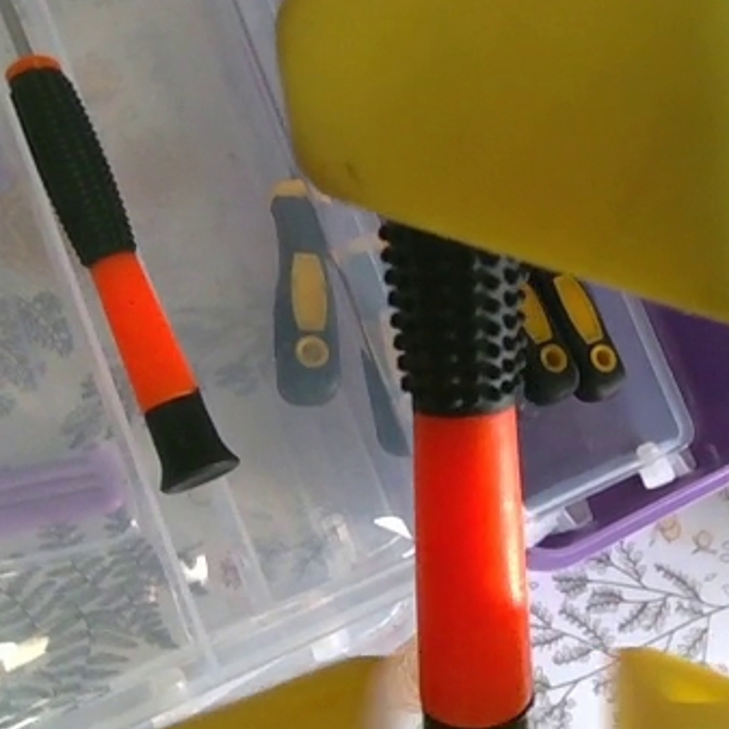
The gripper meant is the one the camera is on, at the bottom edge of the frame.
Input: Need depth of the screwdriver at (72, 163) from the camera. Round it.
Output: Roughly 0.17 m
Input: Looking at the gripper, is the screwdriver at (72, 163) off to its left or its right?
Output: Left
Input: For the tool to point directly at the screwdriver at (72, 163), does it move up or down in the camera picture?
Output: Up
